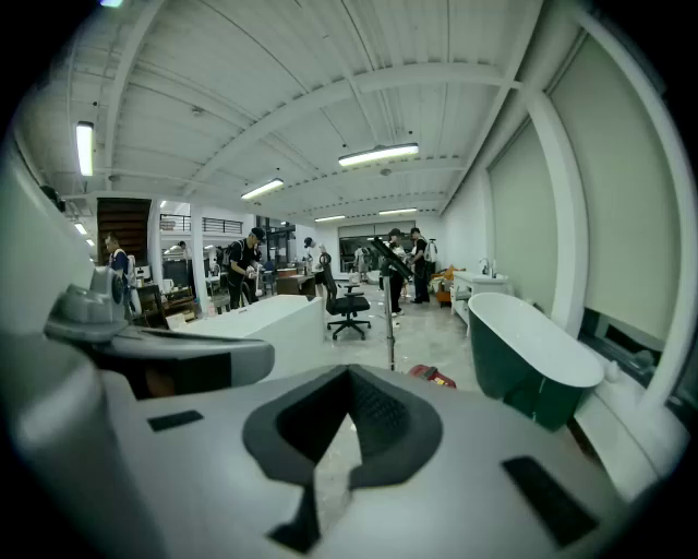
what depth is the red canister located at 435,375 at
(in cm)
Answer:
75.3
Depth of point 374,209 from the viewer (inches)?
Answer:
193.0
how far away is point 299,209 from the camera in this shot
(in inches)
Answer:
194.0
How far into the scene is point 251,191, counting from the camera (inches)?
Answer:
114.5
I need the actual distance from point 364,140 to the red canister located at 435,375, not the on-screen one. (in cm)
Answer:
301.8
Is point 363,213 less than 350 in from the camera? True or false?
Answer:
True
